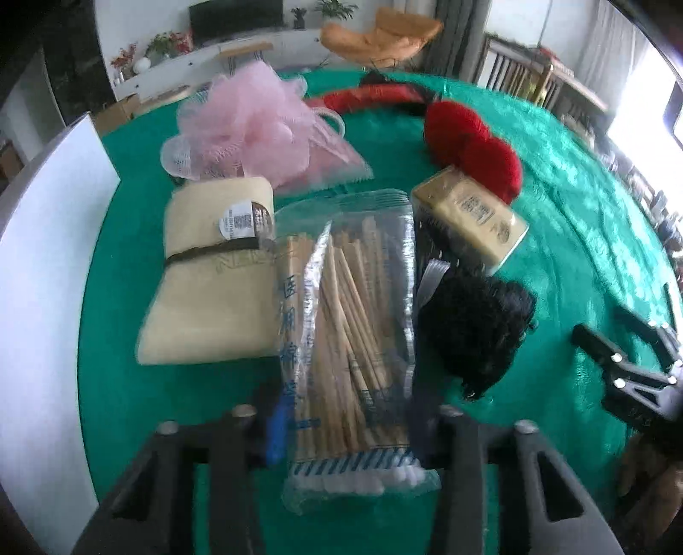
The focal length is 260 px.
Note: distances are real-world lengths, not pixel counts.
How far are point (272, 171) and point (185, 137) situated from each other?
0.06m

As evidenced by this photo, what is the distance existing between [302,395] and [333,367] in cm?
1.6

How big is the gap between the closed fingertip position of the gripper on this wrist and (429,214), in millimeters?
102

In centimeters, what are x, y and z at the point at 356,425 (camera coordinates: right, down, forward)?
(0.4, 4.8, 8.7)

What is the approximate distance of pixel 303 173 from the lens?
0.17 meters

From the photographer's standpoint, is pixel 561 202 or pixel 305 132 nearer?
pixel 305 132

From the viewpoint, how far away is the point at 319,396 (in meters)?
0.09

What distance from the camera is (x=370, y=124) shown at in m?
0.24

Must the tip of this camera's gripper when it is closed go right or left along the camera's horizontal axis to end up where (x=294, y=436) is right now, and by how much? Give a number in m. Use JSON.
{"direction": "left", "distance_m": 0.019}

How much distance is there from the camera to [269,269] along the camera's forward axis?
116 millimetres

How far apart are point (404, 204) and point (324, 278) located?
0.05 metres

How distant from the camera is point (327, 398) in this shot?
9.2cm

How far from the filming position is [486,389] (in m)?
0.11

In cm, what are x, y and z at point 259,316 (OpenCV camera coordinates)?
(-3.7, 1.0, 10.8)

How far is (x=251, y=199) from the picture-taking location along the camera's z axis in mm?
135

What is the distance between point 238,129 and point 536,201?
0.898 ft

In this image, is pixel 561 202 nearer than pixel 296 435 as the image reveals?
No

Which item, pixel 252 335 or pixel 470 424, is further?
pixel 252 335

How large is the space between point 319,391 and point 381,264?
0.181 feet

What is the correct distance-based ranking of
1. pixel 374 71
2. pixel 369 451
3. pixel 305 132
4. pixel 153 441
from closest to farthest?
pixel 153 441 → pixel 369 451 → pixel 305 132 → pixel 374 71

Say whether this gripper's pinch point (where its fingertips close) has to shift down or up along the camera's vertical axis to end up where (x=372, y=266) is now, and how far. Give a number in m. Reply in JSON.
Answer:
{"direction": "up", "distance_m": 0.045}

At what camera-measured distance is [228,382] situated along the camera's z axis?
0.12 meters

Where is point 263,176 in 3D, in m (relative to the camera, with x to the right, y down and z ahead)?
(-0.053, -0.076, 0.154)

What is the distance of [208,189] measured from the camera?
0.13 meters

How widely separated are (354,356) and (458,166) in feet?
0.54

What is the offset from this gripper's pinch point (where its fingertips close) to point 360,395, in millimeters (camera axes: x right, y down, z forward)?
(6, 3, -40)

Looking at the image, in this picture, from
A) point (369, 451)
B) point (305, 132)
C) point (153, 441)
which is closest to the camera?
point (153, 441)
